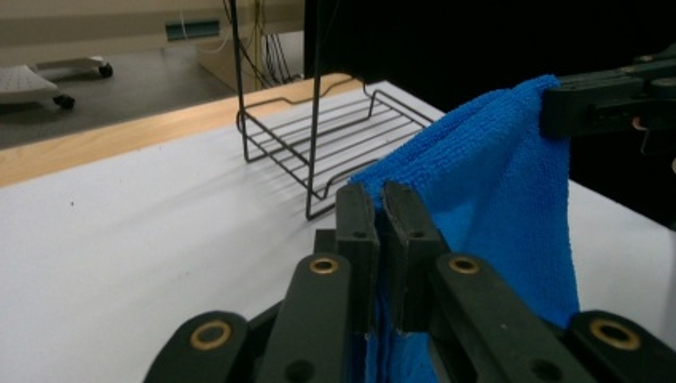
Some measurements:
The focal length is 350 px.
(1) In this picture, how far from the camera is pixel (617, 229)?
a. 8.6cm
b. 37.5cm
c. 17.9cm
Solution: b.
(2) What's the z-distance of pixel (32, 139) from the camera?
a. 63.0cm
b. 264.6cm
c. 129.2cm
Solution: c.
(3) Checking: how far is pixel (549, 139) from my camera right now?
a. 26.3cm
b. 16.6cm
Solution: b.
(4) Tell me the distance from the viewpoint to pixel (62, 104).
a. 317.8cm
b. 696.0cm
c. 1524.1cm
d. 145.2cm
Solution: d.
(5) How far from pixel (506, 246) is pixel (617, 229)?
a. 3.2cm
b. 31.0cm
c. 6.8cm
d. 14.5cm
Solution: b.
